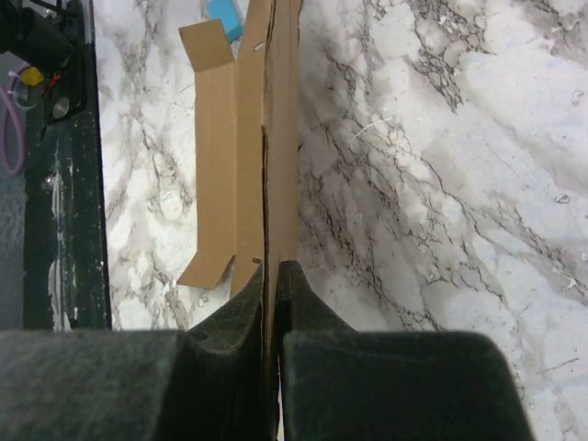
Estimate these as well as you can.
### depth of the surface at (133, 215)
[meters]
0.397 m

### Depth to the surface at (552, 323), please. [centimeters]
23.8 cm

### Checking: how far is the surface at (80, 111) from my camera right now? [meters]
0.476 m

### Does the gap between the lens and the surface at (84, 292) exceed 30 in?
No

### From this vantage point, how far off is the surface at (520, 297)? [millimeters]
248 mm

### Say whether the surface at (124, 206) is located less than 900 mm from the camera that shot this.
Yes

